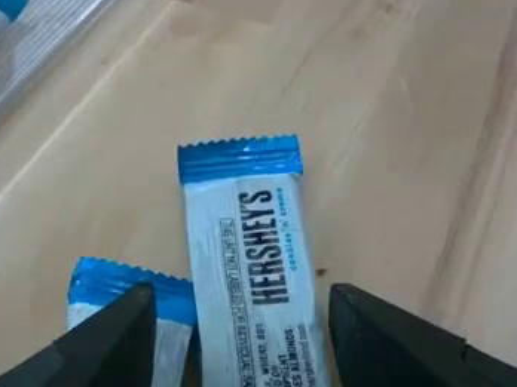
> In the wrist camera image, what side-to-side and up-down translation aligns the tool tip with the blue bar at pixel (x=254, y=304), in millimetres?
Right 2 mm and down 1 mm.
